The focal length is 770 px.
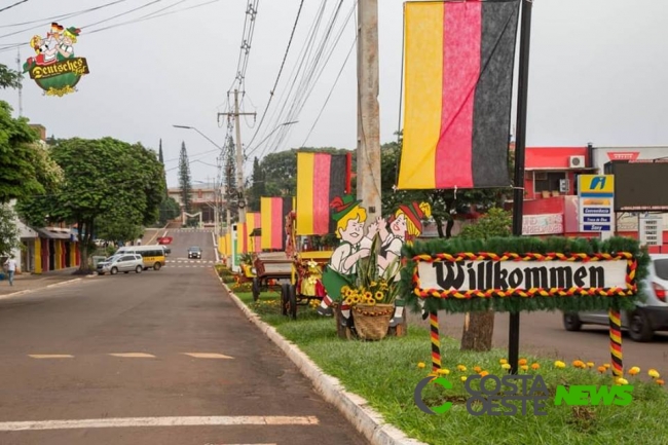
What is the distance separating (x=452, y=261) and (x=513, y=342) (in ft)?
4.54

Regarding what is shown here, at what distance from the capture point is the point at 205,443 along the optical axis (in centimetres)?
646

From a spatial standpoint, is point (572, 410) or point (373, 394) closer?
point (572, 410)

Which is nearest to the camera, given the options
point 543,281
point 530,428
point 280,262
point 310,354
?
point 530,428

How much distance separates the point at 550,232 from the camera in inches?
1778

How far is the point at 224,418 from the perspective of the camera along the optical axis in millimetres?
7453

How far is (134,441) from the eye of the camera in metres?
6.52

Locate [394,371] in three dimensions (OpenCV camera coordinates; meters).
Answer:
(0.66, 1.64, 8.43)

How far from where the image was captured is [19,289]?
38000 millimetres

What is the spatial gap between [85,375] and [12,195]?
45.5 feet

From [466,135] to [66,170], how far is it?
50.0 m

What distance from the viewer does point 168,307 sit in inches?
933

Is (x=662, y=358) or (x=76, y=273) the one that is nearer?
(x=662, y=358)

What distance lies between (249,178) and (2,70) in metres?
51.5

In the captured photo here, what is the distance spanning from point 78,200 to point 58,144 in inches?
221

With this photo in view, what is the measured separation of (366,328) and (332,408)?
152 inches

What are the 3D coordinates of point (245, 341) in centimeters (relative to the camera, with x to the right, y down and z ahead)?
(-171, 229, 1473)

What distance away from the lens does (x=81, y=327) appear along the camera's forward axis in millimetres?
17156

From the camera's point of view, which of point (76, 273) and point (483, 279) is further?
point (76, 273)

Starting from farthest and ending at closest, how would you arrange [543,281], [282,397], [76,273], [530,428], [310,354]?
[76,273] > [310,354] > [282,397] > [543,281] > [530,428]

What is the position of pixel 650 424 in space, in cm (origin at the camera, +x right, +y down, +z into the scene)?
(237, 152, 575)

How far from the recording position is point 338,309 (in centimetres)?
1244

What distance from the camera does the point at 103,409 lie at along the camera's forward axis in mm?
7832
